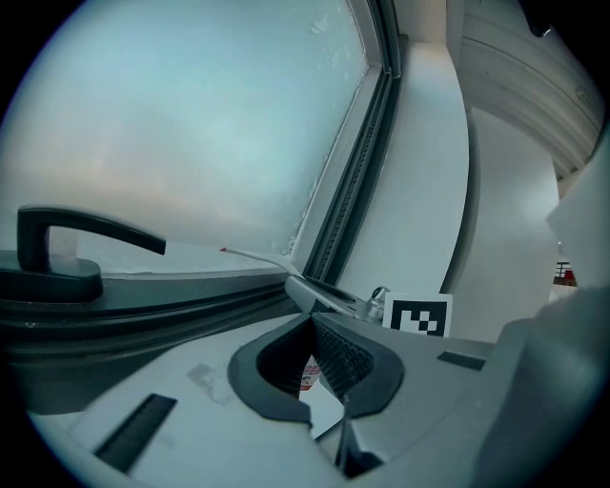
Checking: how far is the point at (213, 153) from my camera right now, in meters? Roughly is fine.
0.13
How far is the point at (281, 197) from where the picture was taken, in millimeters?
248
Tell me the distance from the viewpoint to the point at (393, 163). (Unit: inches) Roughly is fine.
14
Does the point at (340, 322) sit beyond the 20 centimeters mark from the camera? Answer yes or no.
no
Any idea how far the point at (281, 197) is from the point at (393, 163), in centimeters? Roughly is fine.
34
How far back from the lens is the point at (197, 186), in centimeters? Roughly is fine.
13
